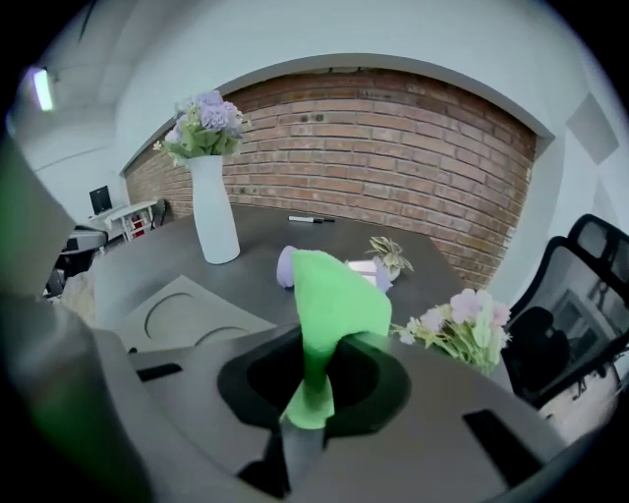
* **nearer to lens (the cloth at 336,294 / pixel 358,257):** cloth at 336,294
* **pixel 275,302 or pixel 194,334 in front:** pixel 194,334
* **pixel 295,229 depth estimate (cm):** 52.1
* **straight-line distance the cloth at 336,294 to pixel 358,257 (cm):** 29.9
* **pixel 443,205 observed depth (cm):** 50.5
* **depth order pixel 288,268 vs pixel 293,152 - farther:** pixel 293,152
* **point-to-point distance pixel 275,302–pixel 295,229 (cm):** 32.9
